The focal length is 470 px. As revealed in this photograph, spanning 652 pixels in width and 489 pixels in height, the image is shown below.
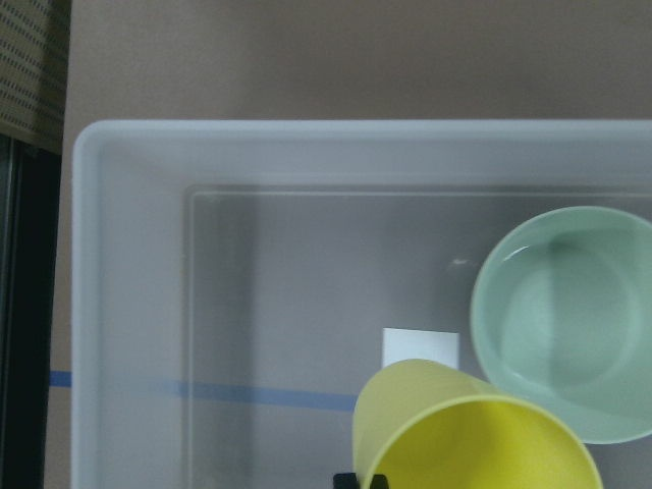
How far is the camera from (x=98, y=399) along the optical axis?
213mm

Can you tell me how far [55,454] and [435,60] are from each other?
0.344m

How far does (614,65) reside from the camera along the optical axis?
0.944 feet

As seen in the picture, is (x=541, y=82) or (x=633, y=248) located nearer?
(x=633, y=248)

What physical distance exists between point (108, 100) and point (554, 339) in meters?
0.316

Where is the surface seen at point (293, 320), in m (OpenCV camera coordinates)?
(-0.020, 0.045, 0.293)

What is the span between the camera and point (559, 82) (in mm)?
289

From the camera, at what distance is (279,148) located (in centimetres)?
22.4

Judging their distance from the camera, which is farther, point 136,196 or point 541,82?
point 541,82

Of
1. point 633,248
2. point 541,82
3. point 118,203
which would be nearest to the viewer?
point 118,203

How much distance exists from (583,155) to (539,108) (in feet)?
0.229

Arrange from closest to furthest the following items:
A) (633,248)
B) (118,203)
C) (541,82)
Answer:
1. (118,203)
2. (633,248)
3. (541,82)

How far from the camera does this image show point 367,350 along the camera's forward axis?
0.949 ft

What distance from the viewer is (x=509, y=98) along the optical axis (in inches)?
11.47

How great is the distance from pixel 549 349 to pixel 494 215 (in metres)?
0.086

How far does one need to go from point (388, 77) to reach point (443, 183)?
75 millimetres

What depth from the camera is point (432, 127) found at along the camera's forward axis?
19.5 centimetres

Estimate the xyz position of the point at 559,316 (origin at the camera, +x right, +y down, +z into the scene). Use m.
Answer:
(0.139, 0.041, 0.282)

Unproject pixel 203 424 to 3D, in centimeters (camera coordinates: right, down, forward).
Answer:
(-7.6, 11.0, 29.3)

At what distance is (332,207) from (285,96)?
7.7cm

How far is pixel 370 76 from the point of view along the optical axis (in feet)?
0.973

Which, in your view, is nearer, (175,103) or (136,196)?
(136,196)

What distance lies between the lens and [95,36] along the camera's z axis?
30.8cm
